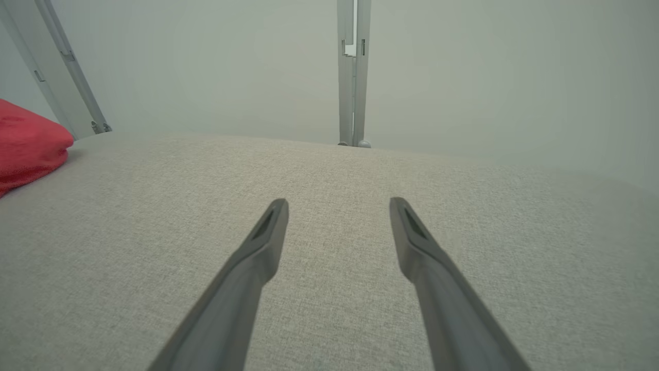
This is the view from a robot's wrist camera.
Compute the depth of the spot at pixel x=249, y=58 in camera coordinates.
1: 0.690 meters
2: 0.341 meters
Answer:
1
Could you check which is nearer to the camera, the spot at pixel x=245, y=265 or the spot at pixel x=577, y=142?
1: the spot at pixel x=577, y=142
2: the spot at pixel x=245, y=265
Answer:
2
Order the spot at pixel x=276, y=107 and the spot at pixel x=354, y=31 by distance to the camera: which is closest?
1: the spot at pixel x=354, y=31
2: the spot at pixel x=276, y=107
Answer:
1
Compute the depth of the spot at pixel x=210, y=146 in camera coordinates.
1: 0.438 meters
2: 0.739 meters
Answer:
1
